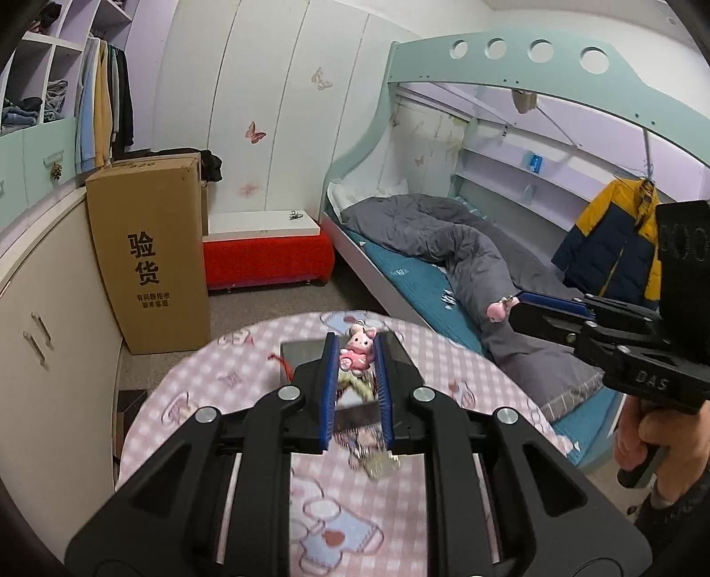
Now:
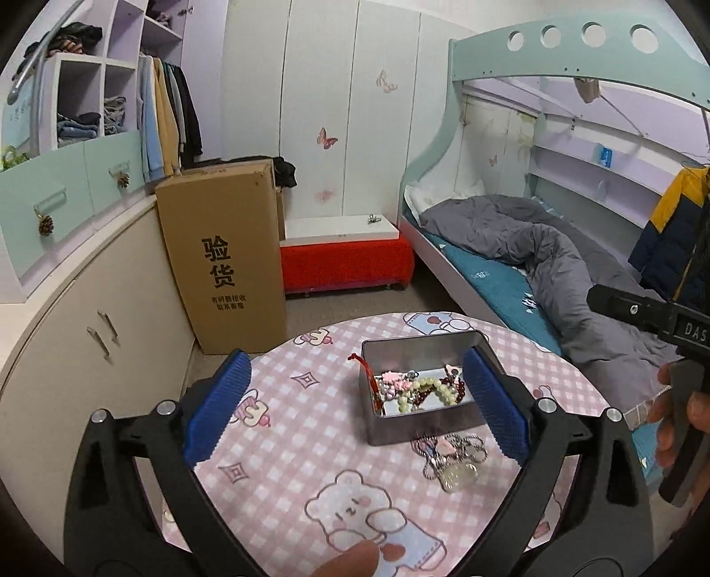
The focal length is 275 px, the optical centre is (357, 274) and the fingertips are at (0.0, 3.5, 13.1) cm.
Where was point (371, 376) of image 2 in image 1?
[291, 375]
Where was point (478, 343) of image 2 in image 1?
[390, 342]
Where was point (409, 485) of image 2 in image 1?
[337, 475]
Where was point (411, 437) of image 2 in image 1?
[333, 431]
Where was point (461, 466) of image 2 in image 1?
[384, 455]
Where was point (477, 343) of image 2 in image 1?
[389, 342]
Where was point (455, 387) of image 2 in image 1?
[370, 382]
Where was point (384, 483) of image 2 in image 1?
[313, 474]
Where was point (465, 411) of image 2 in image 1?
[377, 404]
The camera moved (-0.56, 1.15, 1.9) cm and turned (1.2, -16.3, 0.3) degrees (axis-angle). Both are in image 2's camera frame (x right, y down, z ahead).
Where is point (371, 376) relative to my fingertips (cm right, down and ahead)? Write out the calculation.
Same point in image 1: (291, 375)
Lens distortion: small
Without the rotation = (291, 375) rotated by (-1.2, 16.3, -0.3) degrees = (371, 379)
Disparity in y = 379 - 376 = 3 px, too small to triangulate
Depth ~ 24.1 cm
Right of the camera ~ 1.3 cm
Down from the camera ~ 9.5 cm
Offset = (right, down, depth) - fingertips = (1.3, 9.5, 24.1) - (0.0, 3.5, 13.1) = (1.3, 6.0, 11.0) cm
Between the fingers? no
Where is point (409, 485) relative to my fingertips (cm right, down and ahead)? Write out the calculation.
Same point in image 1: (337, 475)
Lens distortion: too large to triangulate
Depth ~ 20.1 cm
Right of the camera ~ 4.9 cm
Down from the camera ~ 20.1 cm
Offset = (right, down, depth) - fingertips = (4.9, 20.1, 20.1) - (0.0, 3.5, 13.1) = (4.9, 16.6, 7.0) cm
Between the fingers? no
